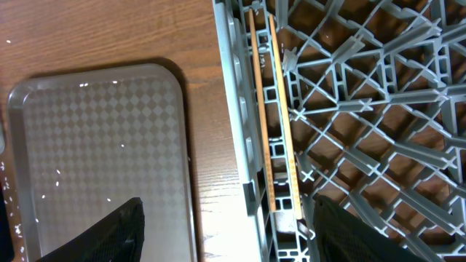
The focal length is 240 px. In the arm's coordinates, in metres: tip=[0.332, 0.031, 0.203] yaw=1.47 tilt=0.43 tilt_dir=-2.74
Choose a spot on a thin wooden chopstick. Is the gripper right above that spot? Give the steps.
Thin wooden chopstick: pixel (271, 190)
Where the gripper would land: (265, 151)
Error right in the image ≈ 0.008 m
Error up in the image ≈ -0.046 m
Image right, in the arm's axes = (cos(yaw), sin(yaw)) = (cos(1.47), sin(1.47)) = (0.101, 0.995)
Image up, in the arm's axes = (-sin(yaw), cos(yaw)) = (-0.995, 0.101)
Move = error right × image right + error up × image up = 0.008 × (0.101, 0.995) + (-0.046) × (-0.995, 0.101) = (0.047, 0.003) m
New position = tip + move = (0.332, 0.031) + (0.047, 0.003) = (0.379, 0.034) m
Length of the move = √(0.047² + 0.003²) = 0.047 m
Lined up (within 0.02 m)? 0.047 ≥ 0.02, so no
